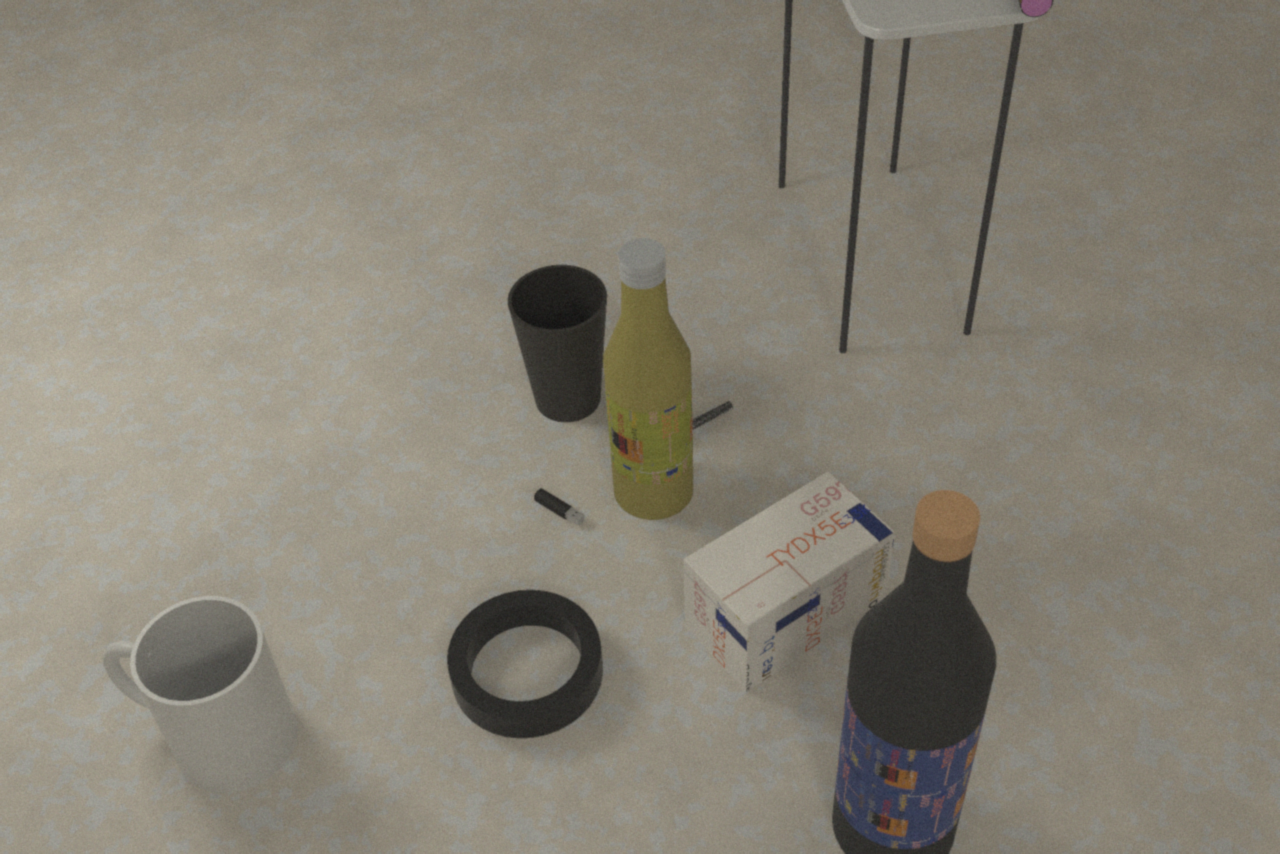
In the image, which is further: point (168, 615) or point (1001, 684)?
point (1001, 684)

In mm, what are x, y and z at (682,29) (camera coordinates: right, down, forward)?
(44, -409, 1536)

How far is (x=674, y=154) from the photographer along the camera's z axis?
1394 mm

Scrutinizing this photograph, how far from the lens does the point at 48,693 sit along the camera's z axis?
1.014 m

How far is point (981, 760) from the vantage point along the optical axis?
95.2 cm

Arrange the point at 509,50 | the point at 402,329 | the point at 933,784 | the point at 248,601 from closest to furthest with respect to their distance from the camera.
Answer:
the point at 933,784 → the point at 248,601 → the point at 402,329 → the point at 509,50

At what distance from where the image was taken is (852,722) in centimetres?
81.6

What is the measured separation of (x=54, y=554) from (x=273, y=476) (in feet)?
0.545

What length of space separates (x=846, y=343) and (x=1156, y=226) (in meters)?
0.318

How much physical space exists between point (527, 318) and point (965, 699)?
506 mm

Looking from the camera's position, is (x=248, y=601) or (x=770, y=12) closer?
(x=248, y=601)

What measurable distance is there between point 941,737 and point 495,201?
0.741 metres

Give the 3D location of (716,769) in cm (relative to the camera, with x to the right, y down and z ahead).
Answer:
(4.9, 21.9, 95.5)

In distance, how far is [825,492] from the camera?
1008 mm

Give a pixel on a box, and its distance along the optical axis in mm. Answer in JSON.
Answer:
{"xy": [787, 579], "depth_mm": 960}

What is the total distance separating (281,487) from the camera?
113.2cm

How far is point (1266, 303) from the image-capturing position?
4.025 feet

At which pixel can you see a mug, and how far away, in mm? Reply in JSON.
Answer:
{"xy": [199, 666], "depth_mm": 976}

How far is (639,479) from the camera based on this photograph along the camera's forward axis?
1.065m
